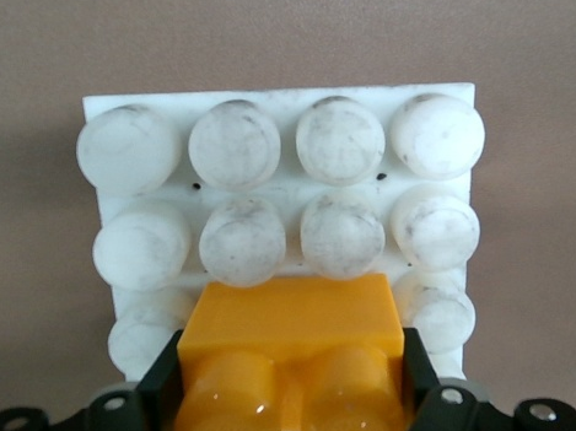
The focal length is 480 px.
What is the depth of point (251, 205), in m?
0.153
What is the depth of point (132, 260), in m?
0.149
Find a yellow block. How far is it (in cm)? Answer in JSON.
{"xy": [288, 354], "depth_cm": 13.0}
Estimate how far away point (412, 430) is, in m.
0.094
